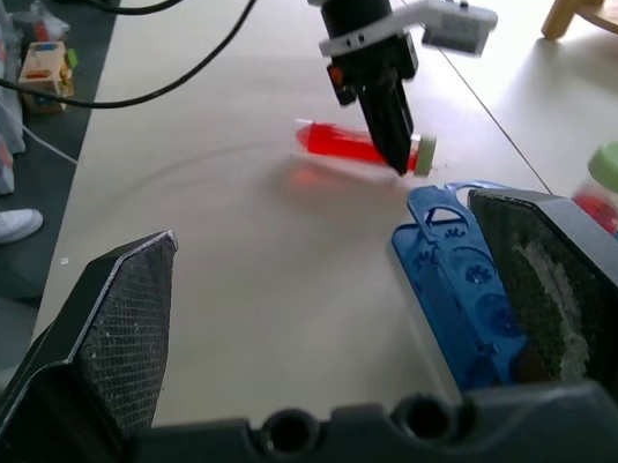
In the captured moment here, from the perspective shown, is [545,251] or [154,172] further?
[154,172]

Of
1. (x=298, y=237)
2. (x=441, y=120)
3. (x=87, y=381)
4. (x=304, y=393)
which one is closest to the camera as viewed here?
(x=87, y=381)

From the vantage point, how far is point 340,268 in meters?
0.30

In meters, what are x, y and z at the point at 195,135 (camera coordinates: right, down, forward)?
(-0.095, -0.080, 0.372)

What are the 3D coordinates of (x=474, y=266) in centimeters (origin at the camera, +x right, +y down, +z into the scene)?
(9.5, 2.0, 26.9)

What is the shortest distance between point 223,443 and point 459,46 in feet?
1.00

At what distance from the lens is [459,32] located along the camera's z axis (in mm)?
290

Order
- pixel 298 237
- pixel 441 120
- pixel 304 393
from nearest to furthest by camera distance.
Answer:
pixel 304 393, pixel 298 237, pixel 441 120

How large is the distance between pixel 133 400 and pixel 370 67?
288 millimetres

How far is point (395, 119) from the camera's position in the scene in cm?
33.5

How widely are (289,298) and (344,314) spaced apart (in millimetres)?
35

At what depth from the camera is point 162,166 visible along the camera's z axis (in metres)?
0.34

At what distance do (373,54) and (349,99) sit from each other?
1.58 inches

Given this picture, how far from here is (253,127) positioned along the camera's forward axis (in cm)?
39.0

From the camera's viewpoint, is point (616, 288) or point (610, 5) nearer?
point (616, 288)

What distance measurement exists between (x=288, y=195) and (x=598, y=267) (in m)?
0.29

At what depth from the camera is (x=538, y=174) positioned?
0.40 meters

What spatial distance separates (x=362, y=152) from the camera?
0.36m

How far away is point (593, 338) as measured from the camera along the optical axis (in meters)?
0.07

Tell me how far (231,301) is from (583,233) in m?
0.22

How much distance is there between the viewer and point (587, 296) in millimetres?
68

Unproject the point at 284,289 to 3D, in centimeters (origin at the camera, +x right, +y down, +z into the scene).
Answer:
(-1.6, 3.6, 28.7)

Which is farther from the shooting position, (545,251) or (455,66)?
(455,66)
